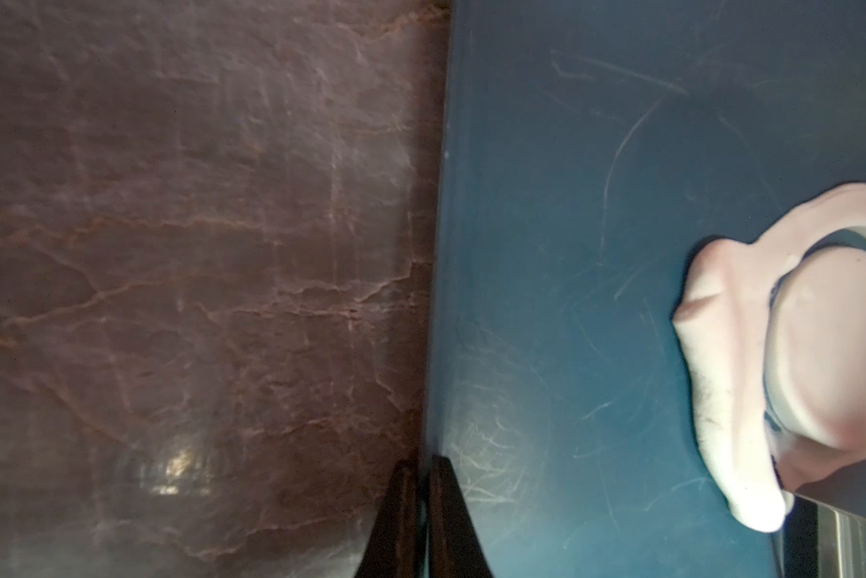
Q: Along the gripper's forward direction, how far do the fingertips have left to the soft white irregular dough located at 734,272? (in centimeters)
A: 3.8 cm
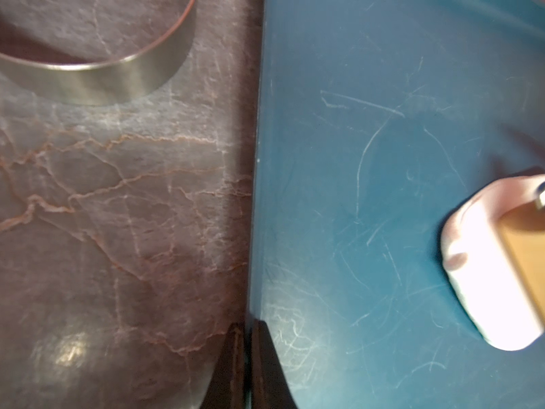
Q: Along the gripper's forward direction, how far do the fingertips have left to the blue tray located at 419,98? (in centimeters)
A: 6.9 cm
